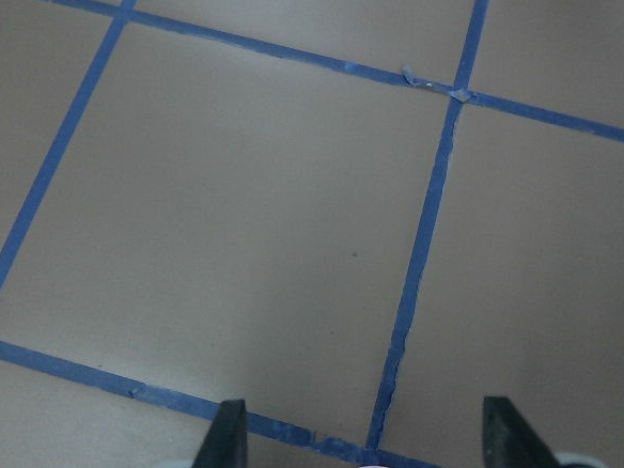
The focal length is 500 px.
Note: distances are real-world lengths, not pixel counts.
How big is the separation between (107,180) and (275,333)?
0.147 metres

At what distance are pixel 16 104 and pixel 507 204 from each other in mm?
331

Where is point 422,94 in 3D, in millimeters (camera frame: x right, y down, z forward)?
(75, -94, 336)

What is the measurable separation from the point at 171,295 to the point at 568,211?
0.256 meters

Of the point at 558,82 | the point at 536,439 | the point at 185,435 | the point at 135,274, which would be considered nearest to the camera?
the point at 536,439

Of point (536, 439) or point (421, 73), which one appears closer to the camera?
point (536, 439)

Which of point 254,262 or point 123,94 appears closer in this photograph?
point 254,262

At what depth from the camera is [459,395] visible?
0.953 ft

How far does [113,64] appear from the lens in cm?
34.7

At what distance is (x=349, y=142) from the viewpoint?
0.329 m

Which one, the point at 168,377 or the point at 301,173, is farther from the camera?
the point at 301,173

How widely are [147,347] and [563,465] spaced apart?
24.9 cm

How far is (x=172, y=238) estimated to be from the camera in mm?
316

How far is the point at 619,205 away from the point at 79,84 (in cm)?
36.6

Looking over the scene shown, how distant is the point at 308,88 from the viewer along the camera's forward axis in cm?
33.9

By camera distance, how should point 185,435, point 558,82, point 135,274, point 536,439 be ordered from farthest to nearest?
point 558,82, point 135,274, point 185,435, point 536,439

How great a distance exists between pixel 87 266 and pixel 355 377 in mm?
178

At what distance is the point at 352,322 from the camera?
30.2 cm

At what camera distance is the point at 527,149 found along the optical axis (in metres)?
0.326

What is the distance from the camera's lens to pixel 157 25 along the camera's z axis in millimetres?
354

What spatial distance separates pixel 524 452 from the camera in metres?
0.111

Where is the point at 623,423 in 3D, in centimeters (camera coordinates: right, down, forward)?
(18.3, 11.1, 28.5)

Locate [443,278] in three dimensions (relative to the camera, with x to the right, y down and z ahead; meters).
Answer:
(0.082, 0.027, 0.307)
